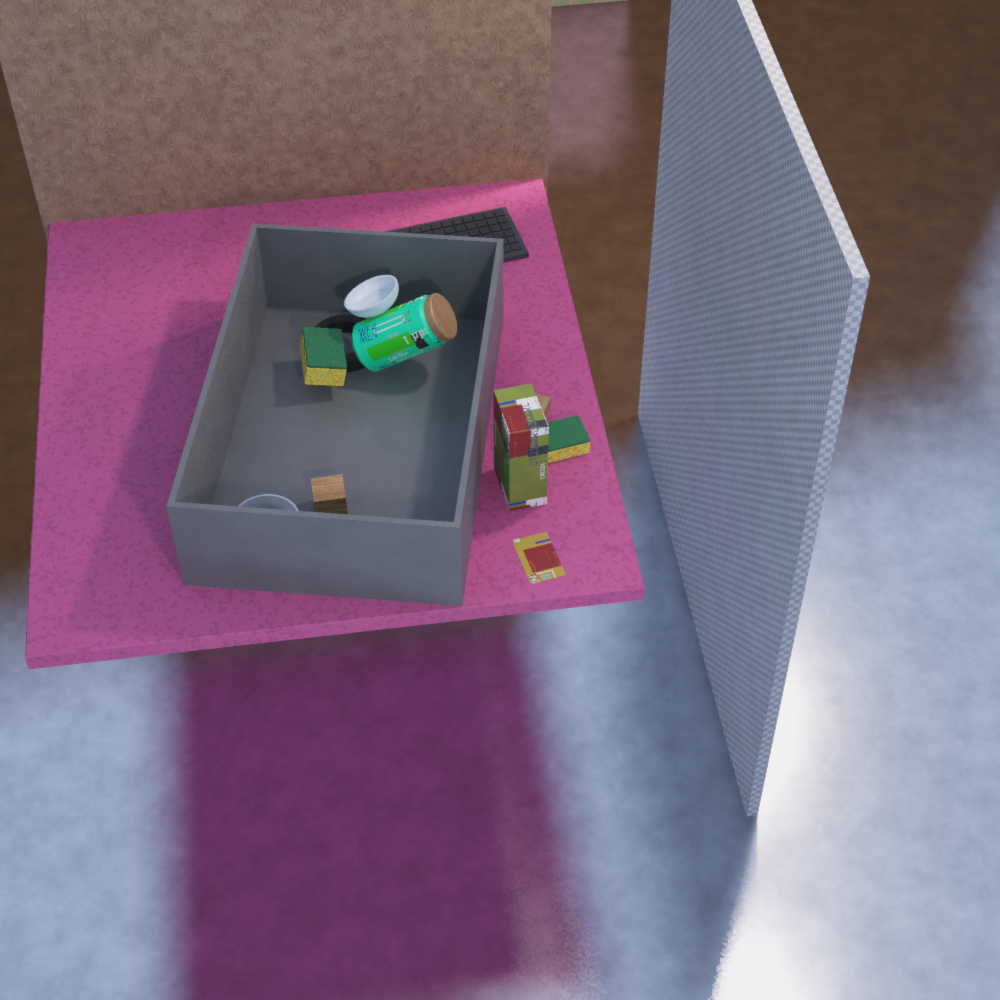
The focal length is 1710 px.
### Is the sponge at (567, 438) less than 10 feet out from the lens?
Yes.

### Is the jar at (404, 332) less than 20 feet out from the lens?
Yes.

### Is the box at (520, 446) less than 10 feet out from the lens?
Yes.

### Is the point at (999, 559) less than 5 feet out from the lens?
No.

### Is the point at (216, 527) less than 4.6 feet out from the lens?
No.

### Is the point at (909, 902) less than 4 feet out from the lens?
No.

### What's the length of the vector from the jar at (404, 332) to the box at (520, 446) in feet? No need to be exact.
Approximately 1 foot.

